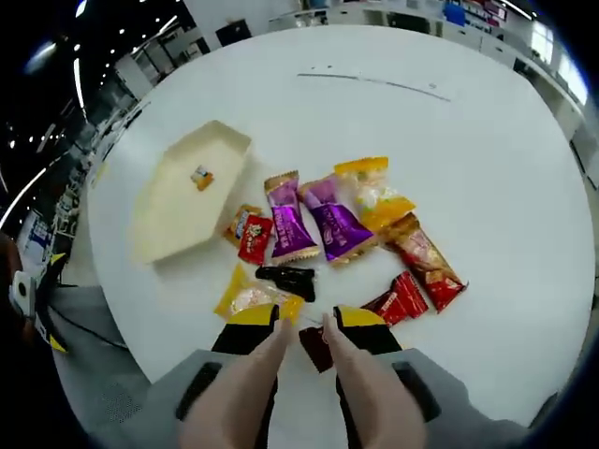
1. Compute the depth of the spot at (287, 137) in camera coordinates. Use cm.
~23.3 cm.
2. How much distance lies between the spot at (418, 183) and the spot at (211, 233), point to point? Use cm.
~19.8 cm.
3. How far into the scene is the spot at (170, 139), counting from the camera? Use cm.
~33.6 cm.
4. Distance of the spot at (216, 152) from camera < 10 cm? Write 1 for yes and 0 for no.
0
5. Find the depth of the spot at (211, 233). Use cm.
~15.8 cm.
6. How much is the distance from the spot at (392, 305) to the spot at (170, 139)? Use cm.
~47.8 cm.
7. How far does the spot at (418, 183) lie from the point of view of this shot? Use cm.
~16.8 cm.
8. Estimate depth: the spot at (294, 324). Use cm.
~14.4 cm.
